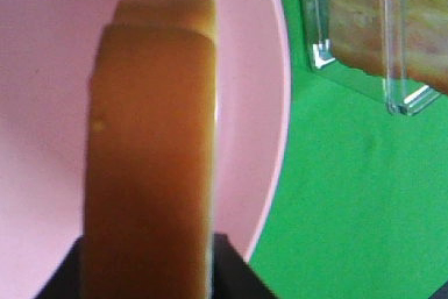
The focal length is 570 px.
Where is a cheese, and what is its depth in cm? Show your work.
Location: (153, 83)
Edge pixels: (85, 200), (211, 203)
Size in the image = sqrt((211 - 85)^2 + (203 - 200)^2) = 126 px
Physical size: about 1.7 cm
Depth = focal length * physical size / size in the image = 570 * 1.7 / 126 = 7.7 cm
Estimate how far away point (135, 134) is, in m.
0.074
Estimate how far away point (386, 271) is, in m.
0.367
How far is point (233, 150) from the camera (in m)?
0.224
